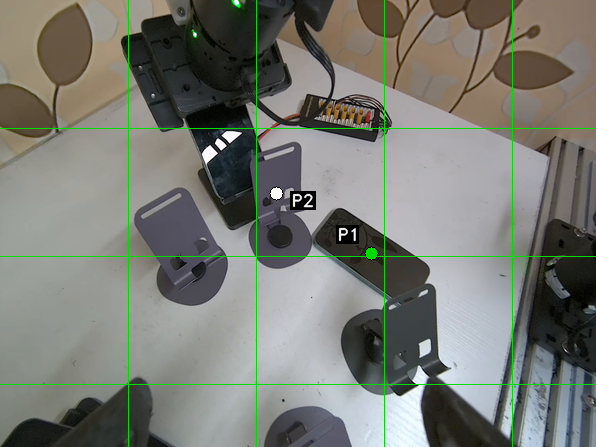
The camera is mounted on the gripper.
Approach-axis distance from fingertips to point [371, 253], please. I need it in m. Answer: 0.252
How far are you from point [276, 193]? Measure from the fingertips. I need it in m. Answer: 0.239
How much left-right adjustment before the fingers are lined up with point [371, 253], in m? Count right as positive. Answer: 0.112
